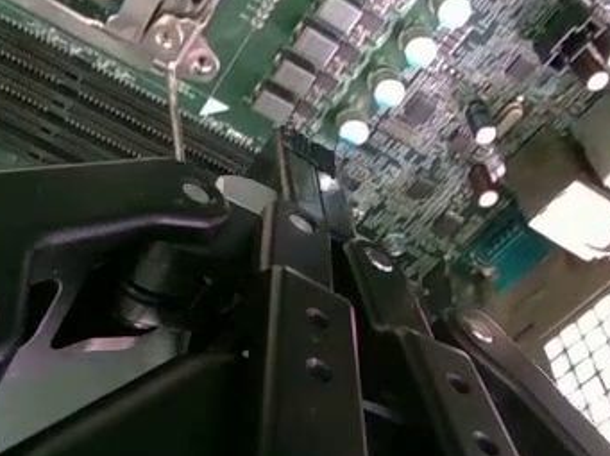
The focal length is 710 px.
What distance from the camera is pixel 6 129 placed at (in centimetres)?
20.1

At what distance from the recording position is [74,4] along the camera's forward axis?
0.574ft

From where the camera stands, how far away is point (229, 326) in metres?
0.103

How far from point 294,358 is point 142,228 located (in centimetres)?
3.2

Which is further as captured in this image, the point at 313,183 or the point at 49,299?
the point at 313,183

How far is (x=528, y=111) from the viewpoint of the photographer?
0.661 feet

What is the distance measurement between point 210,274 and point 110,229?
2.1 centimetres

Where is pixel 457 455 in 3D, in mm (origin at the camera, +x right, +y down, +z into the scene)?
(17, 26, 82)

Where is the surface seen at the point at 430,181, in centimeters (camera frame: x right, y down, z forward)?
(3.7, -1.4, 21.5)

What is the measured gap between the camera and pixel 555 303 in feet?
0.678

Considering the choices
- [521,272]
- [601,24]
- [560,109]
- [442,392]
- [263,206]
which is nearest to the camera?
[442,392]

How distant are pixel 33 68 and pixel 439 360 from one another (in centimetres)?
14.4

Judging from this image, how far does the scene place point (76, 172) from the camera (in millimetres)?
101

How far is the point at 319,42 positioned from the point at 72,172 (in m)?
0.096

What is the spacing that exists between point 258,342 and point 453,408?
2.5 centimetres

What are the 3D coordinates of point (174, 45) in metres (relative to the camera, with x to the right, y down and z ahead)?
(-0.034, -0.048, 0.182)

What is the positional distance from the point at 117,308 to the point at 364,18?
0.358 feet

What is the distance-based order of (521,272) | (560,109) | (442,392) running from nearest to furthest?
(442,392) < (560,109) < (521,272)

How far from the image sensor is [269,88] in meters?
0.189

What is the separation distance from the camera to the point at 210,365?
8.6 centimetres

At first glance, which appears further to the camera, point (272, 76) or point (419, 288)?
point (419, 288)

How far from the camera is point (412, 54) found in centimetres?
18.1

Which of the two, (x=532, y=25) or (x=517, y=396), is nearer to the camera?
(x=517, y=396)
